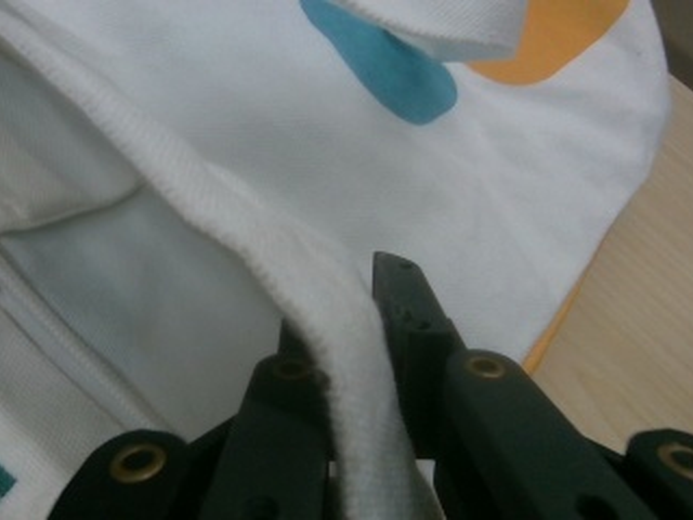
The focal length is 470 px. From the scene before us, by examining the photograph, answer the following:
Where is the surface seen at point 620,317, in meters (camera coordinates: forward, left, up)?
(0.232, -0.130, -0.027)

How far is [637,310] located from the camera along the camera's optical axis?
0.787 feet

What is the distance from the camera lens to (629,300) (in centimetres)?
24.1

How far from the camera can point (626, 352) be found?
0.729 feet

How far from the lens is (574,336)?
212 mm

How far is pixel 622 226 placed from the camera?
271mm

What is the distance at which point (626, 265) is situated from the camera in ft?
0.837

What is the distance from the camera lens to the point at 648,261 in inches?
10.42

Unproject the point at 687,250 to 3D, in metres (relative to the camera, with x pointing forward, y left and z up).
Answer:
(0.285, -0.197, 0.006)

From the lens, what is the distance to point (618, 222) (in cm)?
27.1

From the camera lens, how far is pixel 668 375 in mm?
225
